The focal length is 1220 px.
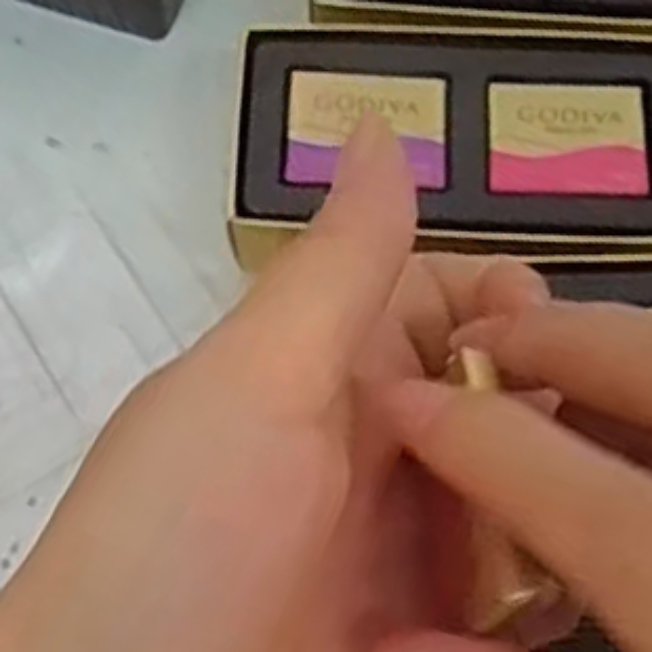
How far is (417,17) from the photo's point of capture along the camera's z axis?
31.4cm

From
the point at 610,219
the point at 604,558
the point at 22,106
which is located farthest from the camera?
the point at 22,106

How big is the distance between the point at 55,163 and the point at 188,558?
0.196m

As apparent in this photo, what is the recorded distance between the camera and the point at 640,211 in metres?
0.294

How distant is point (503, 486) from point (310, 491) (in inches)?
1.07

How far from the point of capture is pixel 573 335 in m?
0.174

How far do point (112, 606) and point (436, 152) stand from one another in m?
0.173

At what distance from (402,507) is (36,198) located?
0.163 meters

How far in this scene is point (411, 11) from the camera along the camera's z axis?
315mm

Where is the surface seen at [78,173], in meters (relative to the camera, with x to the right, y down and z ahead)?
(-0.066, -0.041, 0.331)

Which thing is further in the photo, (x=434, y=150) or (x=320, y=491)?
(x=434, y=150)

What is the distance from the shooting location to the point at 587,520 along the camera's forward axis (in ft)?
0.505

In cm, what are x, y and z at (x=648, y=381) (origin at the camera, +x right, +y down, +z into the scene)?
(4.5, 0.8, 16.8)

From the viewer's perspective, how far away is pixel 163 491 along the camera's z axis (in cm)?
15.8

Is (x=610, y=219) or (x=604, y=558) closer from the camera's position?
(x=604, y=558)

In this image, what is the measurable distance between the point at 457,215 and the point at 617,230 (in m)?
0.039

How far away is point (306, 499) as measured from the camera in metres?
0.168

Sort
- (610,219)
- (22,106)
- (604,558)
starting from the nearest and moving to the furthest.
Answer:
(604,558) → (610,219) → (22,106)

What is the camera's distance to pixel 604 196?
0.969 feet

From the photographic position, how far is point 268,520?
16.5cm

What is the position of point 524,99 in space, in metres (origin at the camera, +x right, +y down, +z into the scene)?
(0.050, -0.057, 0.305)

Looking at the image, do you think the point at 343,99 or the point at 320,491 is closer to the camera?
the point at 320,491
